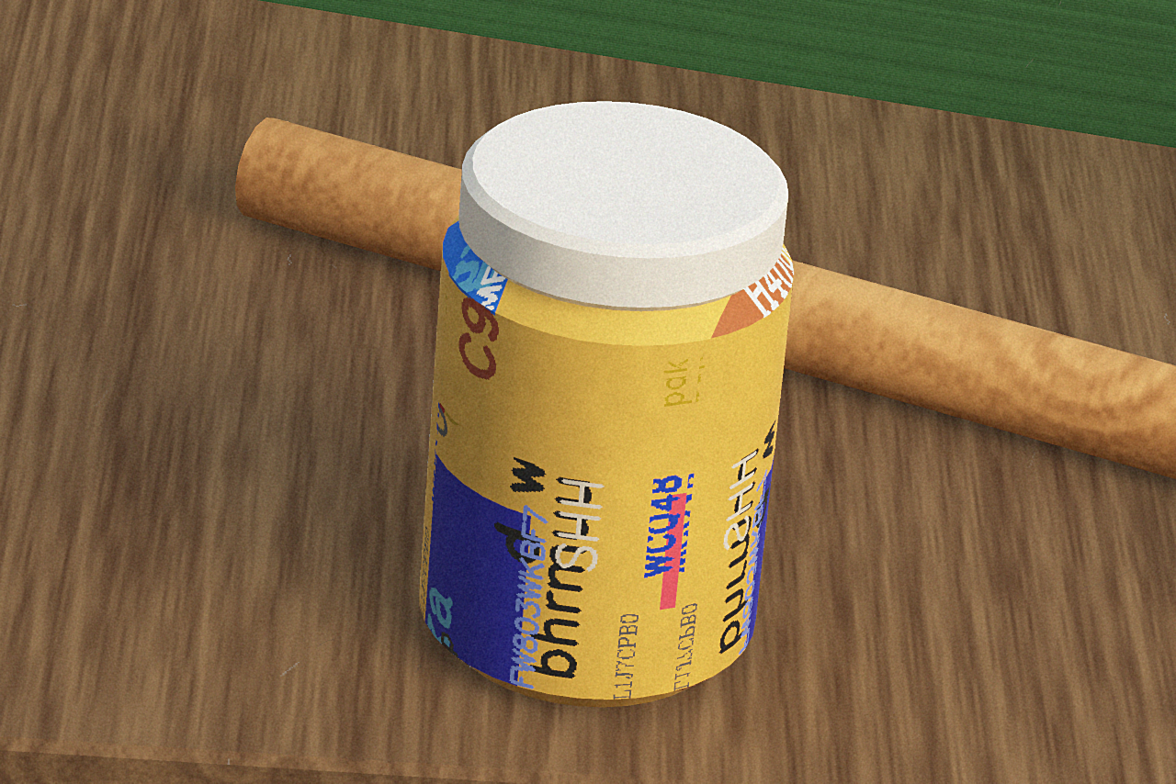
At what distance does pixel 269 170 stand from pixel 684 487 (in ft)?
0.719

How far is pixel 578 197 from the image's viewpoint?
3.043 feet

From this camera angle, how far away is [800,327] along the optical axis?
107.9 centimetres

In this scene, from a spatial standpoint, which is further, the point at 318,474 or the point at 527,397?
the point at 318,474

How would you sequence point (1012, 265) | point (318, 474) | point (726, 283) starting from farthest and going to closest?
point (1012, 265)
point (318, 474)
point (726, 283)

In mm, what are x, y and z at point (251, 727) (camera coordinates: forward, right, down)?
(953, -68, 68)

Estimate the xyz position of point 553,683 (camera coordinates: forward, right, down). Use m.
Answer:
(0.959, -0.007, 0.060)

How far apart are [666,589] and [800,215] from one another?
0.765ft

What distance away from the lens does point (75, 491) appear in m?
1.026

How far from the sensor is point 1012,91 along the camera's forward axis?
1215 mm

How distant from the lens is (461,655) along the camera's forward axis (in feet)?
3.178

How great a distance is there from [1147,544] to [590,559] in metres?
0.157

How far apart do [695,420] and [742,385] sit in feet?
0.041

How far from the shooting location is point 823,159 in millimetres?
1192

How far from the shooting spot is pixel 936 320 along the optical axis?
107.2 centimetres

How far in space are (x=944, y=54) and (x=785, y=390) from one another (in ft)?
0.524

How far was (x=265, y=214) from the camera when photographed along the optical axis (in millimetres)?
1129

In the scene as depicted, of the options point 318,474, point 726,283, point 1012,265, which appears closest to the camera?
point 726,283

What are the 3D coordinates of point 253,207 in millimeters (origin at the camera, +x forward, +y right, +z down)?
(1129, -81, -44)

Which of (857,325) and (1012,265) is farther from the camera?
(1012,265)

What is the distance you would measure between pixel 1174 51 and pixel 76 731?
1.281 feet

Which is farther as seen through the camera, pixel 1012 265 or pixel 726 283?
pixel 1012 265

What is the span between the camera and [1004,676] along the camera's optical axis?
99.0 centimetres
